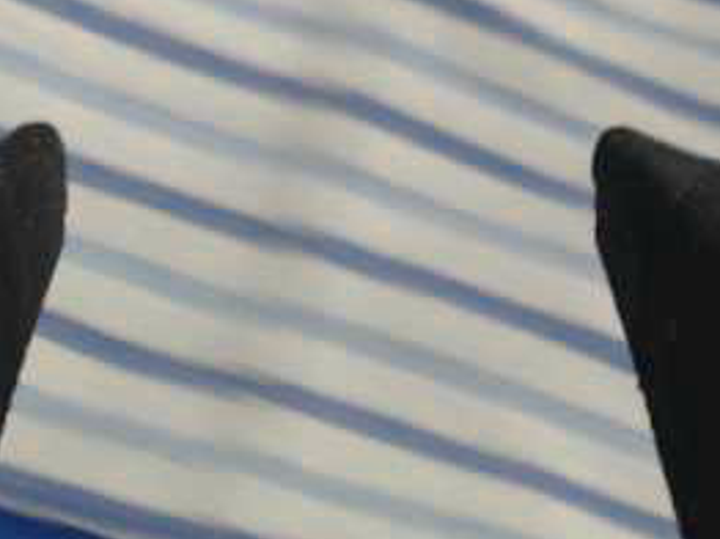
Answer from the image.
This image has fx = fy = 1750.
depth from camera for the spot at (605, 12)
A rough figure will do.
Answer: The depth is 0.33 metres.
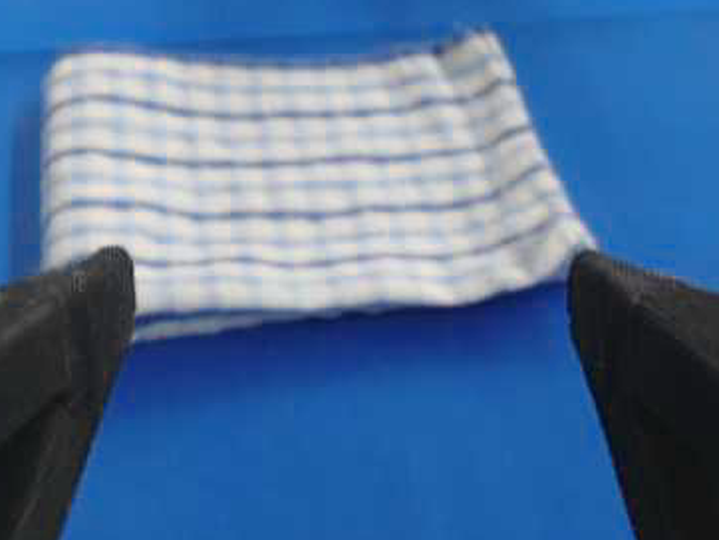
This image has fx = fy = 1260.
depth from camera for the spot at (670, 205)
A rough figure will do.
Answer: The depth is 0.47 metres.
